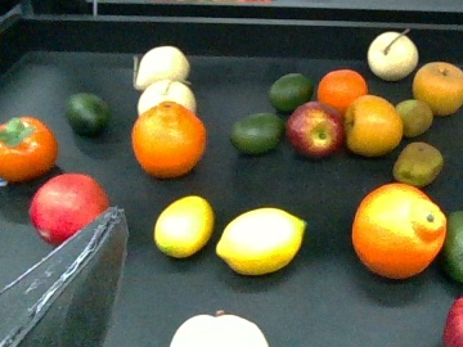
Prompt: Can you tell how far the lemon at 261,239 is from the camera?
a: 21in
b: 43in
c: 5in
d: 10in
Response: a: 21in

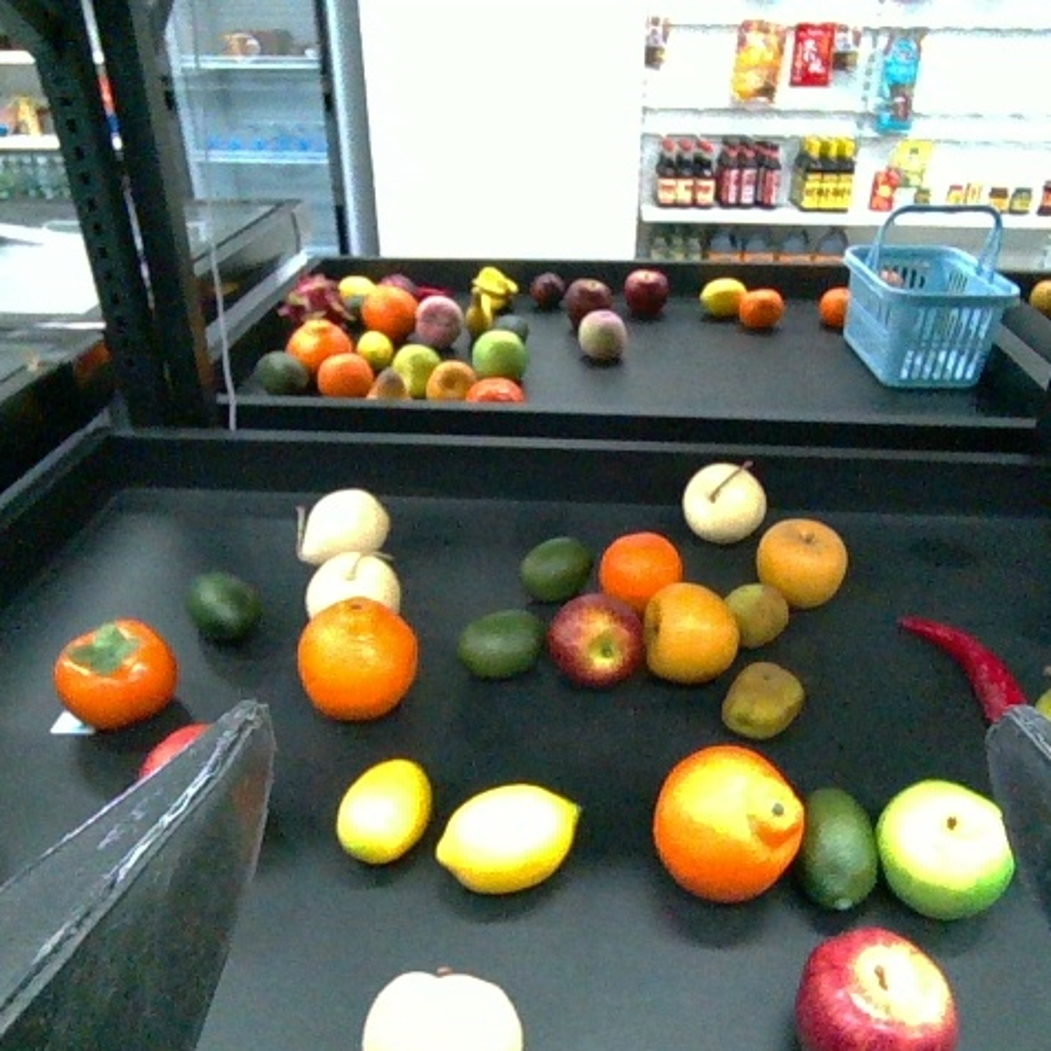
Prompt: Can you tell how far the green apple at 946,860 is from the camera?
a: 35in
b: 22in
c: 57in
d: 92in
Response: b: 22in

